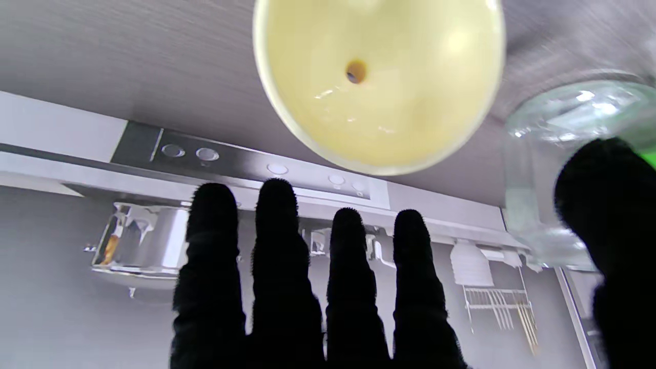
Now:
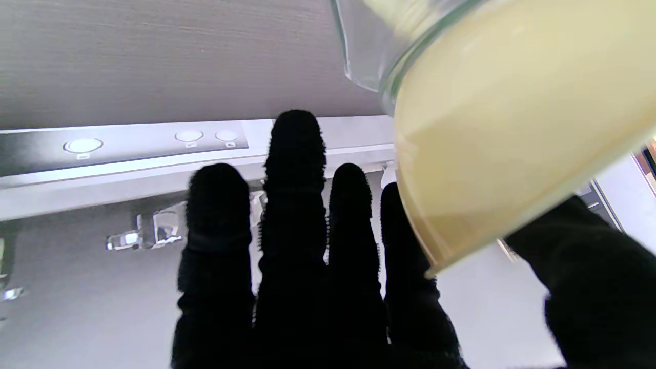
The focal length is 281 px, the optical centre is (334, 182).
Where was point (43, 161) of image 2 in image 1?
[255, 173]
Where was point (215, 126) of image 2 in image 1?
[352, 177]
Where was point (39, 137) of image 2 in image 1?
[255, 155]
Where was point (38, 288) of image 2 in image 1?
[245, 258]
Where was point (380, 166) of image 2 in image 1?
[451, 240]
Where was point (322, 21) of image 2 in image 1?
[470, 153]
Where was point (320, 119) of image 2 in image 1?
[419, 190]
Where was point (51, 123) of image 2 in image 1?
[266, 150]
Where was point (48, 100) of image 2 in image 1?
[282, 142]
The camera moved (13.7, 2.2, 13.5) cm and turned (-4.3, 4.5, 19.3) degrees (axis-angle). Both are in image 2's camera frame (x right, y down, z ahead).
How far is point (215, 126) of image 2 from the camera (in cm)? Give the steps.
Same point in image 1: (352, 177)
Lens distortion: small
Without the rotation = (352, 177) rotated by (4.3, -4.5, -19.3) degrees = (324, 154)
Shift in x = 324 - 215 = 109 px
Pixels from centre = 324 - 334 = -10 px
Depth = (focal length * move right - pixels from centre * move ahead) / shift = (281 * 13.7 - (-10) * 13.5) / 109 = (3849.7 - (-135)) / 109 = 3984.7 / 109 = 36.6 cm
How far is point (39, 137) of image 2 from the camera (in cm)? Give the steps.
Same point in image 1: (255, 155)
Lens distortion: too large to triangulate
Estimated depth ≈ 28.0 cm
